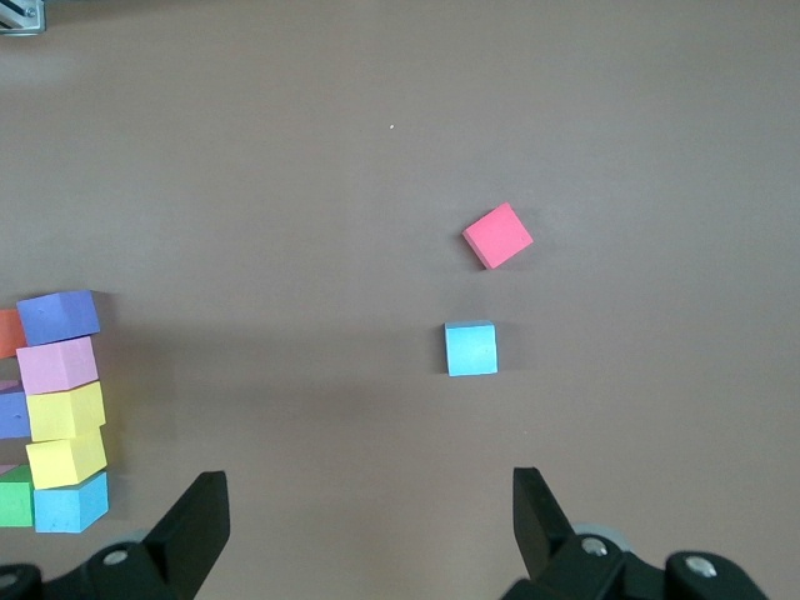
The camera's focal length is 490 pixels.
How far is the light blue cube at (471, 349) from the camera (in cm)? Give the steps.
Physical span ≈ 6.5 cm
Opposite edges: (469, 321), (473, 373)
Span in the image = √((473 - 469)² + (373 - 321)²) = 52 px
Distance = focal length · physical span / span in the image = 490 · 6.5 / 52 = 61.2 cm
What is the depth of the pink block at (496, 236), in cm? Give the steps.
Physical span ≈ 6.4 cm
Opposite edges: (475, 251), (520, 221)
Span in the image = √((520 - 475)² + (251 - 221)²) = 54 px
Distance = focal length · physical span / span in the image = 490 · 6.4 / 54 = 58.1 cm
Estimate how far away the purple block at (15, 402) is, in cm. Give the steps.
Physical span ≈ 8.0 cm
Opposite edges: (15, 381), (15, 438)
Span in the image = 438 - 381 = 57 px
Distance = focal length · physical span / span in the image = 490 · 8.0 / 57 = 68.8 cm
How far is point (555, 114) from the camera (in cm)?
62.2
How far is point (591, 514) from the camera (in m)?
0.659
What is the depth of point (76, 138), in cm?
65.9
